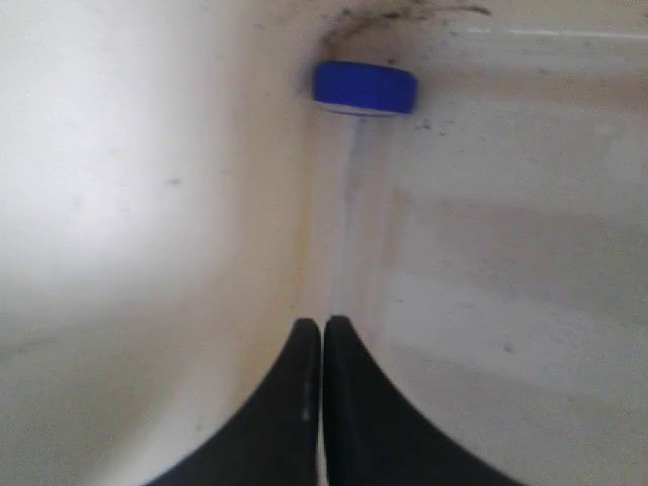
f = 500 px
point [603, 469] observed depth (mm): 175
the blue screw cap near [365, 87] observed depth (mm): 154
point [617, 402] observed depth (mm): 170
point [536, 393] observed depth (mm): 181
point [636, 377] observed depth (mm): 166
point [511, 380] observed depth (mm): 184
